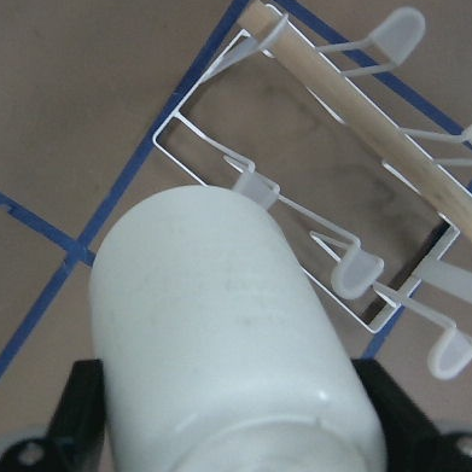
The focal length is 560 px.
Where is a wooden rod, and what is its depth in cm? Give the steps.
Position in the image: (297, 56)
Edges: (416, 188), (436, 167)
Size in the image = √((436 − 416)² + (188 − 167)²) = 29 px
Physical size ≈ 1.3 cm
Distance from the camera = focal length × physical size ÷ size in the image = 560 × 1.3 ÷ 29 = 25.1 cm
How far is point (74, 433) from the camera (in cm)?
11.7
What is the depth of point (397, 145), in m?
0.26
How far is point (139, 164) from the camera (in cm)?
41.1
